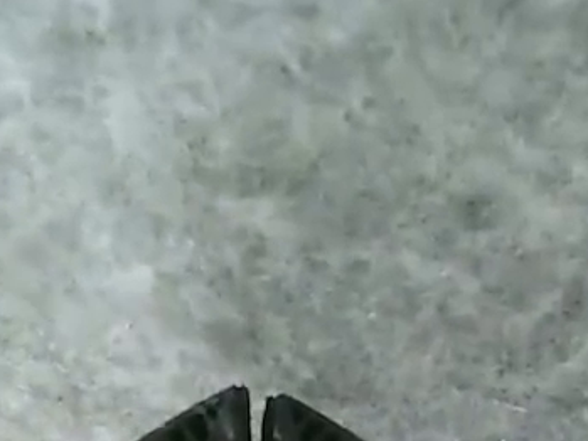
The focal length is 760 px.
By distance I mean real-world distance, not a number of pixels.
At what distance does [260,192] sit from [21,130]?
1.46 inches

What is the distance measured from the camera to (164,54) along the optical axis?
0.114 meters

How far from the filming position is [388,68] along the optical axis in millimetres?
113

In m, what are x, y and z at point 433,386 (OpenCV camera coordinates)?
(0.023, 0.028, 0.124)

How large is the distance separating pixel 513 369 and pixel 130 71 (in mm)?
76

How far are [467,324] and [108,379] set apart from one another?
6.0 centimetres

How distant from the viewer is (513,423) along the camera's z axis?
124 mm

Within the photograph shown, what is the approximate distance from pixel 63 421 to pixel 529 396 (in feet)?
0.260

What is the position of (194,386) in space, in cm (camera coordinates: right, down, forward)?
(-1.7, 2.8, 12.6)

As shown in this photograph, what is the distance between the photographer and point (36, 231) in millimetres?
122

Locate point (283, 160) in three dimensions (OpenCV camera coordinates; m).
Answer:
(-0.002, -0.009, 0.117)

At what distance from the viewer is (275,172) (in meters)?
0.117

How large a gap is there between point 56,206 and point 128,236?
0.012 metres

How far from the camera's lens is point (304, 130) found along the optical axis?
0.379 feet

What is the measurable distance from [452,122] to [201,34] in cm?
3.9

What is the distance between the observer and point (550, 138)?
4.48 inches

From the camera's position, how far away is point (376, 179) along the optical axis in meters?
0.117

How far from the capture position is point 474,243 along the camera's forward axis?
0.387 ft
